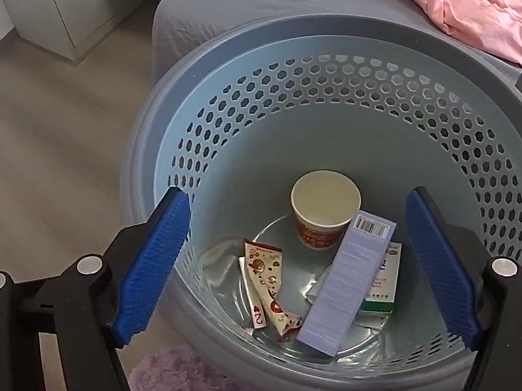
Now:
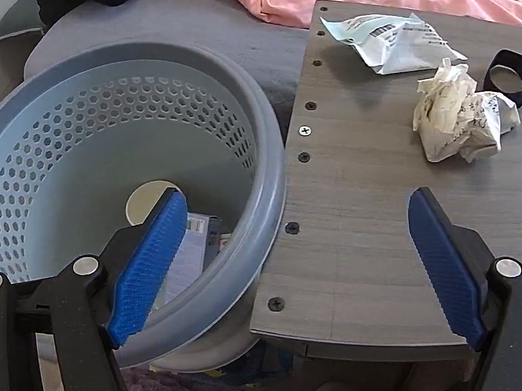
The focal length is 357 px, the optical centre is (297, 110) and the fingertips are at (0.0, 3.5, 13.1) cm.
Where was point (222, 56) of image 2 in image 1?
[491, 68]
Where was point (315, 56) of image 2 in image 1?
out of view
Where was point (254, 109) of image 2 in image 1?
out of view
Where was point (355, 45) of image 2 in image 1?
out of view
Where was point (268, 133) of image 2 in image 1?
out of view
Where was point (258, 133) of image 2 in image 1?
out of view
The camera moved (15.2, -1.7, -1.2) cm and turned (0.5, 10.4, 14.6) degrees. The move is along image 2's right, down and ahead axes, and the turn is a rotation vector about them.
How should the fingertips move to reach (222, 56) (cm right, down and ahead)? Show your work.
Match in image 1: (491, 68)
Lens distortion: too large to triangulate
Estimated depth ≈ 27.1 cm
Right of the camera = (x - centre x) · depth / focal length = (222 - 297) · 27.1 / 357 = -5.7 cm
Down from the camera = (y - centre y) · depth / focal length = (56 - 110) · 27.1 / 357 = -4.1 cm
Offset = (right, down, depth) - fingertips = (-5.7, -4.1, 27.1) - (0.0, 3.5, 13.1) = (-5.7, -7.6, 14.0) cm
Between the fingers? no
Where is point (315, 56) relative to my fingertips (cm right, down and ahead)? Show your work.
Match in image 1: out of view, so can't triangulate
Estimated depth ≈ 30.1 cm
Right of the camera = (x - centre x) · depth / focal length = (315 - 297) · 30.1 / 357 = 1.5 cm
Down from the camera = (y - centre y) · depth / focal length = (56 - 110) · 30.1 / 357 = -4.6 cm
Offset = (right, down, depth) - fingertips = (1.5, -4.6, 30.1) - (0.0, 3.5, 13.1) = (1.5, -8.1, 17.0) cm
Between the fingers? no
